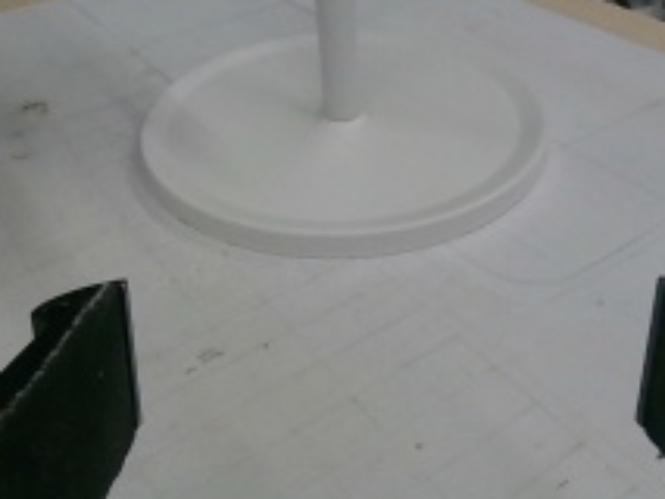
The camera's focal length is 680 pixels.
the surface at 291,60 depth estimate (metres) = 0.410
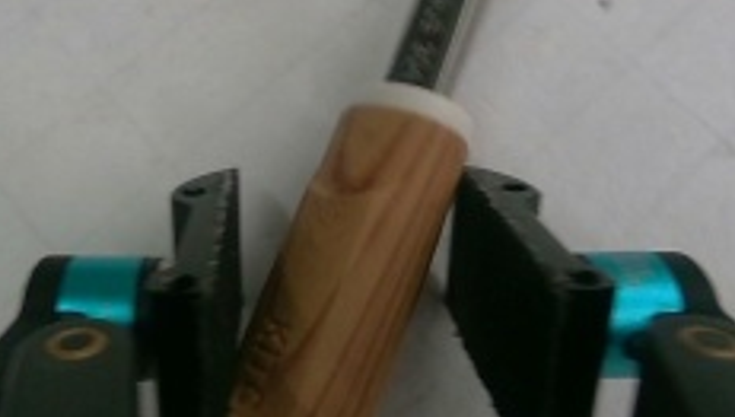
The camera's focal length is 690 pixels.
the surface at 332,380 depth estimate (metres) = 0.088
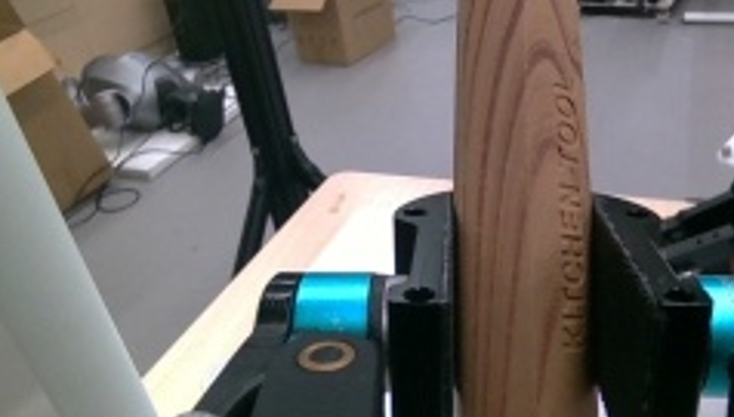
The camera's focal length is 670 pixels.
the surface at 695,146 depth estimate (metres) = 1.914
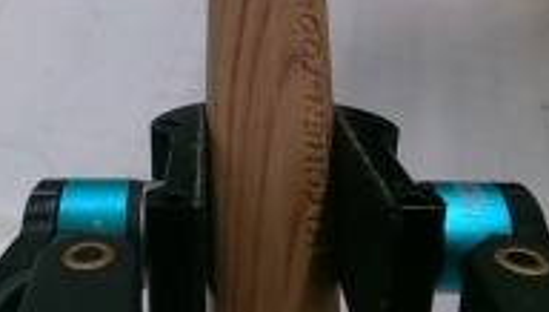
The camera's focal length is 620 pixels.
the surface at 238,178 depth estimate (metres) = 0.090
